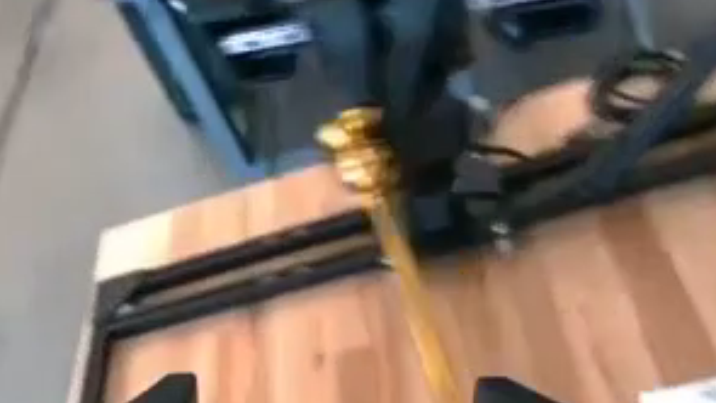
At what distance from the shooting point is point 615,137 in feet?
2.451

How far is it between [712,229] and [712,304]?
84mm

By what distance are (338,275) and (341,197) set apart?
109 mm

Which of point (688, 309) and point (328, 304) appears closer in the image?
point (688, 309)

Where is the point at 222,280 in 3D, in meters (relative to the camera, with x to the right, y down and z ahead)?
(-0.150, 0.086, 0.844)

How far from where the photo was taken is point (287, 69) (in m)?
0.417

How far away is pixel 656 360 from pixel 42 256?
235.7 cm

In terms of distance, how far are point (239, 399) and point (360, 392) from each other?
4.82 inches

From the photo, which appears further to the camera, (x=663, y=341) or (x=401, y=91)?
(x=663, y=341)

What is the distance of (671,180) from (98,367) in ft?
1.965

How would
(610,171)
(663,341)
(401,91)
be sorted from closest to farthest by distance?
(401,91), (663,341), (610,171)

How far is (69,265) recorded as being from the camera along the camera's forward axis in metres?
2.504

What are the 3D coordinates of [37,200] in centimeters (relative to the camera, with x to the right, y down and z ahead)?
(-120.2, -0.8, 284.6)

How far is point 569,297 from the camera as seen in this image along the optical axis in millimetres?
712

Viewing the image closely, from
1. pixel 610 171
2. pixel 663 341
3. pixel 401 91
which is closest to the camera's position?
pixel 401 91

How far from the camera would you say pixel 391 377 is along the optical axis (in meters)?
0.702

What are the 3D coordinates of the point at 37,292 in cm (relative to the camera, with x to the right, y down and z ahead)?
(-104.9, 29.4, 245.7)

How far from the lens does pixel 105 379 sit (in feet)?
2.625

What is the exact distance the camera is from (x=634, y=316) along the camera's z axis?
677 mm

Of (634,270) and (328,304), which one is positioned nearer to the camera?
(634,270)

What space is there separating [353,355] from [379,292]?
7.8 centimetres

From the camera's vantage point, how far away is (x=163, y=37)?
1.851 metres

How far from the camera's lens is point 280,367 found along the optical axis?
29.44 inches
